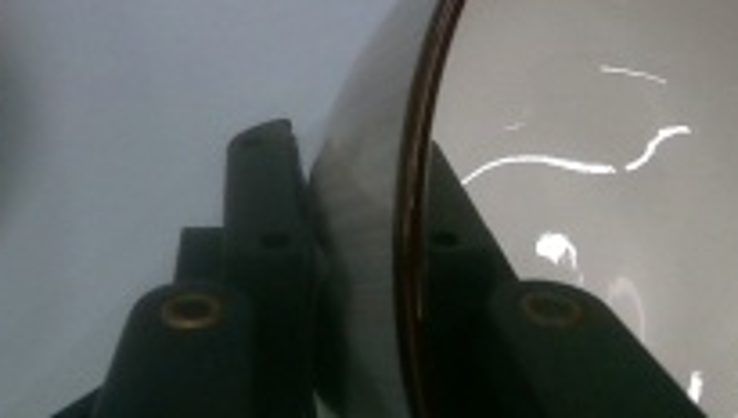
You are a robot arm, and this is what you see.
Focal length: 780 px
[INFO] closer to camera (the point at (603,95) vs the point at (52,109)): the point at (603,95)
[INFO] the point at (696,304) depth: 143 mm
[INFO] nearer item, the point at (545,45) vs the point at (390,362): the point at (390,362)
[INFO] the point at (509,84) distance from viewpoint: 130 mm
